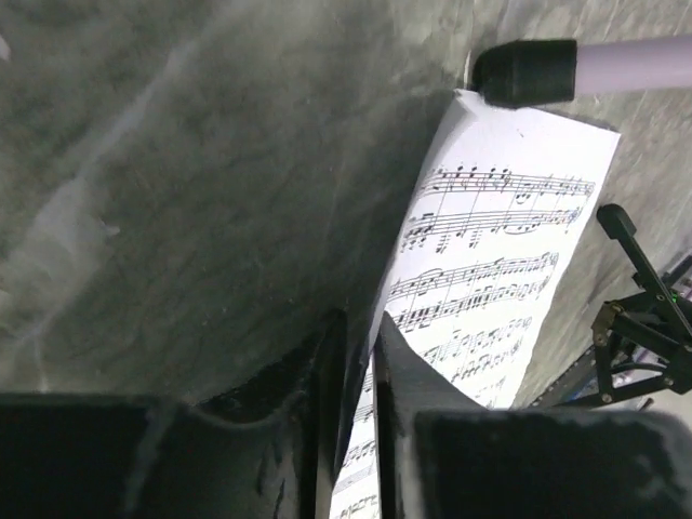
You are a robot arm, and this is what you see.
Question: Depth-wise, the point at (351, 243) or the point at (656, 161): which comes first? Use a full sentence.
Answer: Of the point at (351, 243) and the point at (656, 161), the lower depth value goes to the point at (351, 243).

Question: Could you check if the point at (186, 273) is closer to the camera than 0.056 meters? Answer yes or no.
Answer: no

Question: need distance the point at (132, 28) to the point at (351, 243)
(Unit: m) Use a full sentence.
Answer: As the crow flies, the point at (132, 28) to the point at (351, 243) is 0.079 meters.

